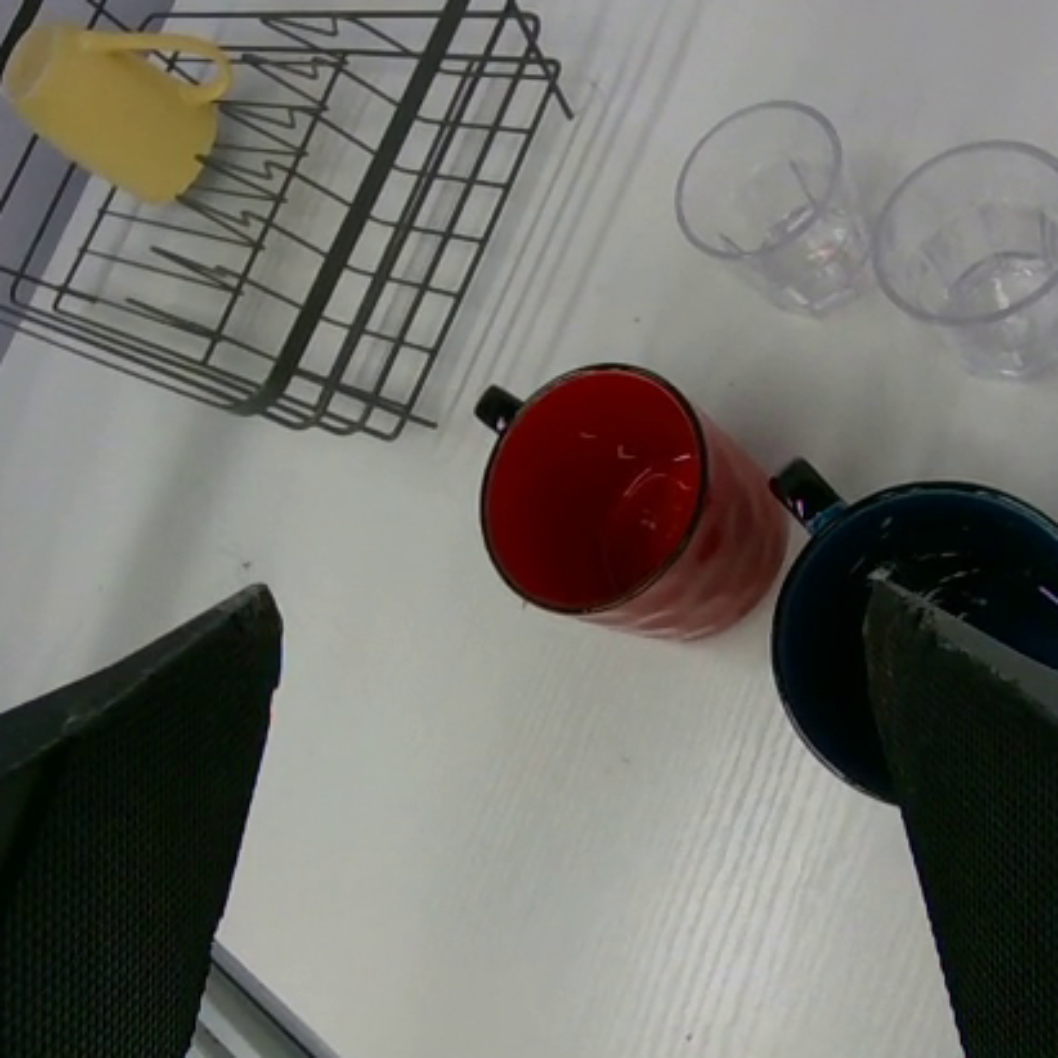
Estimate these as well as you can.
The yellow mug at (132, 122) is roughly 3 inches across.
